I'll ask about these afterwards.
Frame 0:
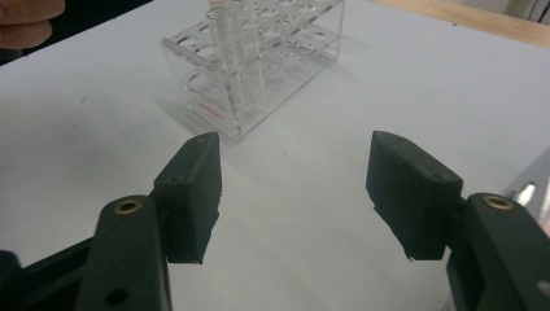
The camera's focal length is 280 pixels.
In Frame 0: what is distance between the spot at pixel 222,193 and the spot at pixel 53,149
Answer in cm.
17.5 cm
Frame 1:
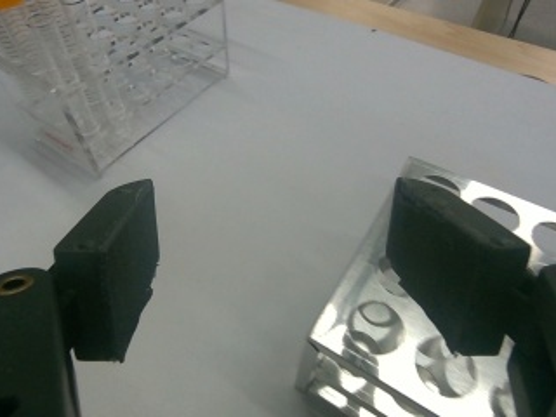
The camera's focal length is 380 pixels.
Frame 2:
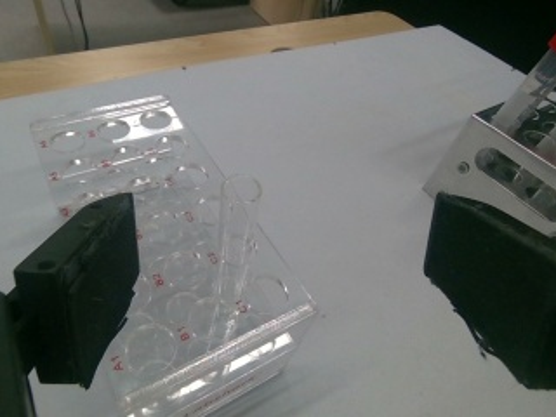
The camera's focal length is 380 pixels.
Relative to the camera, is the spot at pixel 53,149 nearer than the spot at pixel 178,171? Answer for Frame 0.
no
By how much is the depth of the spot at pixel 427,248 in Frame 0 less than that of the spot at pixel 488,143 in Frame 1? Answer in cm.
21.5 cm
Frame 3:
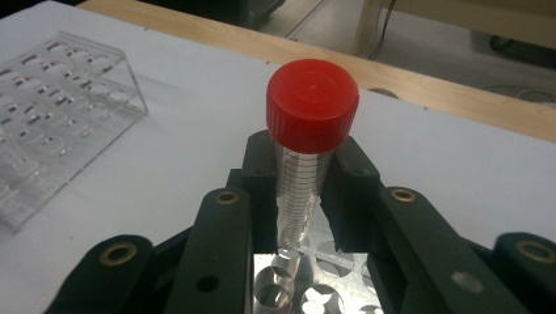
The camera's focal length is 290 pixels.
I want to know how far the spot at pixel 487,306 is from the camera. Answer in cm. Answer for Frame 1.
7.8 cm
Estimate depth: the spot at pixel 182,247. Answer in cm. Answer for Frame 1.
23.0 cm
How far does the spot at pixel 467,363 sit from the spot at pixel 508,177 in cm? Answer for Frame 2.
12.7 cm
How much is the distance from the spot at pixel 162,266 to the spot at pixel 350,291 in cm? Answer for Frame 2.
13.2 cm
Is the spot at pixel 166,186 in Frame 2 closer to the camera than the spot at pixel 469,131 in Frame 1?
yes
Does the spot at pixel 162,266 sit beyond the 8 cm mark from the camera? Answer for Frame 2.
yes
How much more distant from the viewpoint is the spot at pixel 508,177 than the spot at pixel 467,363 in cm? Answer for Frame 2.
4.4 cm
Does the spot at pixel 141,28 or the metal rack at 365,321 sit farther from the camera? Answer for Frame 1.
the spot at pixel 141,28
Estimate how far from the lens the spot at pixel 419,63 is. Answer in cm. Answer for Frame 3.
163.9 cm
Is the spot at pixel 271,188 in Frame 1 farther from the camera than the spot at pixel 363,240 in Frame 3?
yes
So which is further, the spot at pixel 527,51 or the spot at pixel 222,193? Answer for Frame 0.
the spot at pixel 527,51
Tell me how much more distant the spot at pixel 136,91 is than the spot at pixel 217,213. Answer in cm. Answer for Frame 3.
21.2 cm
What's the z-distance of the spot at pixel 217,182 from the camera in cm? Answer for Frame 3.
25.3 cm
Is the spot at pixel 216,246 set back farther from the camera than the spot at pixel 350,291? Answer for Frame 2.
no
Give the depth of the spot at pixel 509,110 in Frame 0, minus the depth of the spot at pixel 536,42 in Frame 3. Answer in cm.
-93.2 cm
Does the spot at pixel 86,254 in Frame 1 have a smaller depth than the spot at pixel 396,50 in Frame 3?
yes
